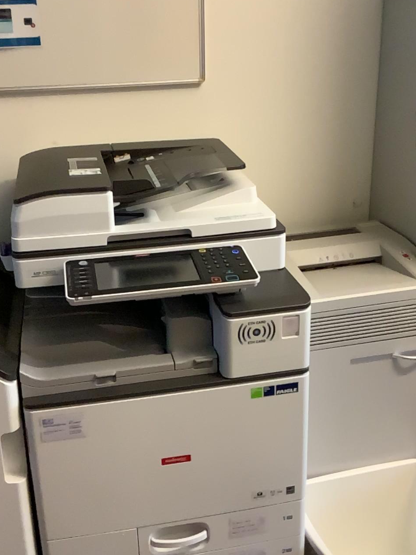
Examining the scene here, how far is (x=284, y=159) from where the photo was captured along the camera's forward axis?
6.62 feet

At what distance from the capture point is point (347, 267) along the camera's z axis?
1823 mm

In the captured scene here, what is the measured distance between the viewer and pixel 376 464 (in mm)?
1883

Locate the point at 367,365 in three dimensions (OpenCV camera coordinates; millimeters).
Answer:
(396, 219, 1758)

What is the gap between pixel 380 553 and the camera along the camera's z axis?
6.32 ft

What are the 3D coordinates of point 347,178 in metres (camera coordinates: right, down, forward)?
(0.42, -0.30, 2.09)

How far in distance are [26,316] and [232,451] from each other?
54cm

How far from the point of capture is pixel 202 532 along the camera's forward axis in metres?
1.56

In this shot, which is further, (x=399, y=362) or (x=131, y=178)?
(x=399, y=362)

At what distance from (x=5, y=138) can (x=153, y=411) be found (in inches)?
33.7

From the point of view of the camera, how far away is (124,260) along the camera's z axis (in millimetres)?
1433

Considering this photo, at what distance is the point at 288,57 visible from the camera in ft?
6.25

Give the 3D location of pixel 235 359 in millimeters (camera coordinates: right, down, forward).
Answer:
(55, 162, 1401)

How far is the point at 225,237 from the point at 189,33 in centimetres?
66

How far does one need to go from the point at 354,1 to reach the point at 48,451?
1.41 metres

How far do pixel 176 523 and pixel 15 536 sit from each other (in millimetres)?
338

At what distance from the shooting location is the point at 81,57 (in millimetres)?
1759

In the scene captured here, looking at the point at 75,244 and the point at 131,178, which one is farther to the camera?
the point at 131,178

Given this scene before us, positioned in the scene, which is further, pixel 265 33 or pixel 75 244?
pixel 265 33

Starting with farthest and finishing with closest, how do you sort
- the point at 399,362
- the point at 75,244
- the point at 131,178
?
the point at 399,362 → the point at 131,178 → the point at 75,244

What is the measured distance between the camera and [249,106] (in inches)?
76.1

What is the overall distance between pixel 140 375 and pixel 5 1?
97 centimetres

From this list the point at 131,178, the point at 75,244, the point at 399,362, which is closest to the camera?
the point at 75,244
